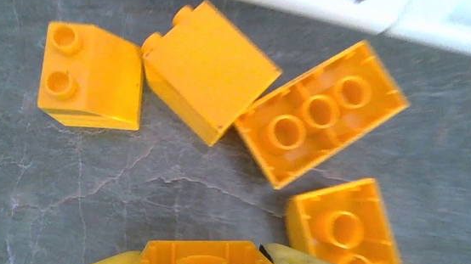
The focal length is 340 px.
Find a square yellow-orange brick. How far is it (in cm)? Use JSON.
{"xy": [209, 72], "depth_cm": 11.7}
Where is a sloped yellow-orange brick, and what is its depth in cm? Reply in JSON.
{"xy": [91, 77], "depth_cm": 11.5}
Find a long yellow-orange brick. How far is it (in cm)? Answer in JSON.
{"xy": [322, 112], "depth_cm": 13.1}
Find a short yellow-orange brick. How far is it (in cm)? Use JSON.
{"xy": [346, 234], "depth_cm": 12.3}
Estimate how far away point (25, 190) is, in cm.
13.3
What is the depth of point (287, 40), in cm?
15.6
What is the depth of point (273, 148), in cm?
12.6
